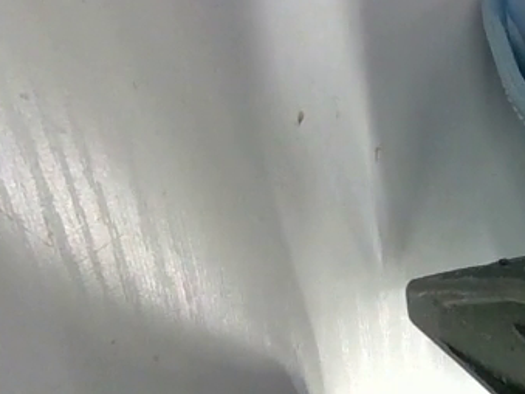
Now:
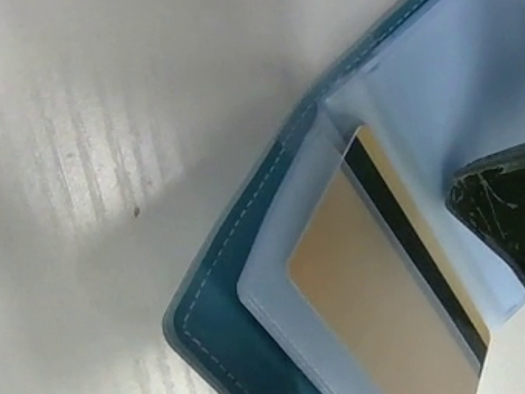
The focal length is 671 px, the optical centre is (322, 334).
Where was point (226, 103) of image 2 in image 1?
out of view
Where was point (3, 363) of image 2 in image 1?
[148, 303]
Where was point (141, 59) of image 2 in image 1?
out of view
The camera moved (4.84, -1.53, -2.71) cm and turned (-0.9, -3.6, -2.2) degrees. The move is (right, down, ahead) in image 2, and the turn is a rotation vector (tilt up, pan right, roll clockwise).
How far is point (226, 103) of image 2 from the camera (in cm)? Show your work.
In image 1: out of view, so can't triangulate
Depth ≈ 15.8 cm
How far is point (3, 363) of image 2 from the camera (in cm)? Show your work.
In image 1: (148, 303)
Lens distortion: small
Without the rotation = (148, 303) rotated by (0.9, 3.6, 2.2) degrees = (194, 287)
Parallax in x = 194 - 3 = 191 px
Pixels from centre = 194 - 322 = -128 px
Depth = (focal length × move right - pixels from centre × move ahead) / parallax = (671 × 4.84 - (-128) × (-2.71)) / 191 = (3247.64 - 346.88) / 191 = 2900.76 / 191 = 15.2 cm
